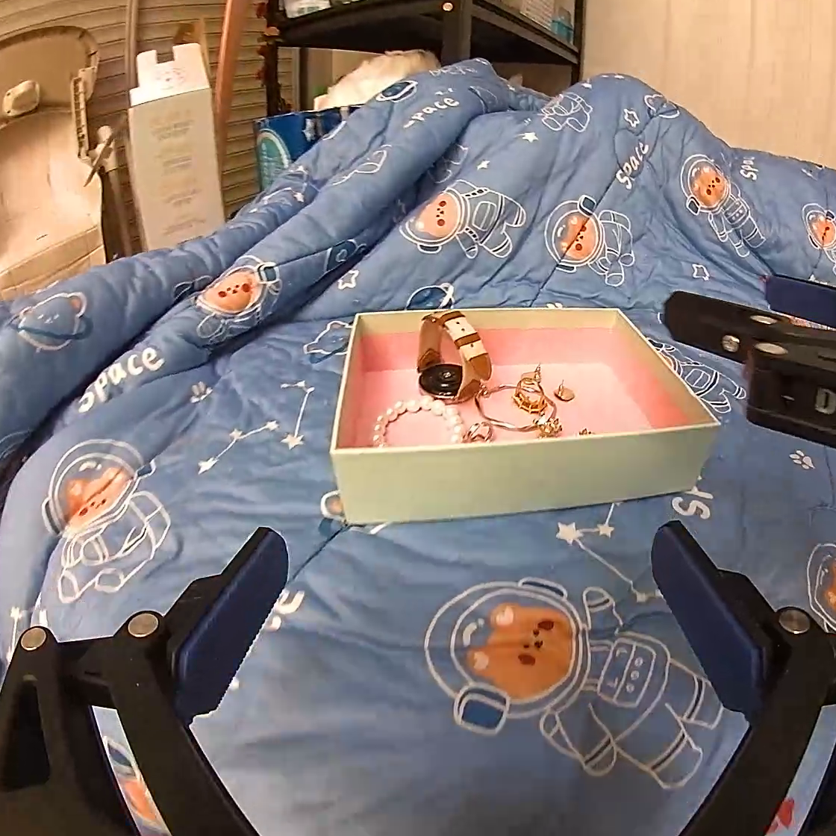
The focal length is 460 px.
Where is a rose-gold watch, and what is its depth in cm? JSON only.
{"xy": [448, 381], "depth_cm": 31.6}
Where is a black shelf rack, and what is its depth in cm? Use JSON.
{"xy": [448, 20], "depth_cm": 56.5}
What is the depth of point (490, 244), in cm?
41.6
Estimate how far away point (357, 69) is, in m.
0.672
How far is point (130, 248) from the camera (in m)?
0.977
